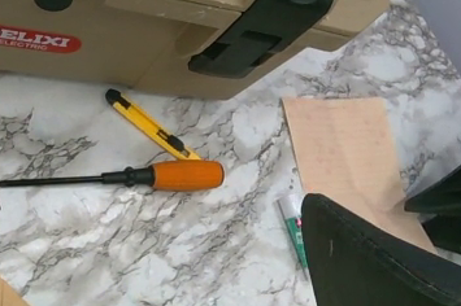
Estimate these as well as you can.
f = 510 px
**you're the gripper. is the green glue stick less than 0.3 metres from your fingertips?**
no

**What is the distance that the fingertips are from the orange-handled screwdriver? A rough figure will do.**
0.27 metres

